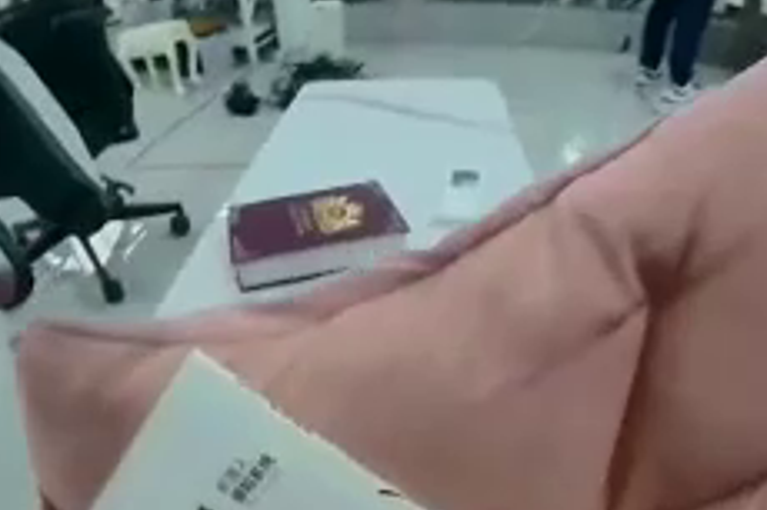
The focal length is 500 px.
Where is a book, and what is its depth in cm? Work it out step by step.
Pixel: (298, 238)
Opposite edges: (232, 250), (402, 218)
Span in pixels = sqrt((402 - 232)**2 + (250 - 218)**2) = 173 px
True span ~ 21.5 cm
Distance = focal length * true span / span in pixels = 500 * 21.5 / 173 = 62.1 cm
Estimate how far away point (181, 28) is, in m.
2.82
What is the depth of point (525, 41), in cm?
323.9
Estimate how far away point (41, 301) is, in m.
1.37
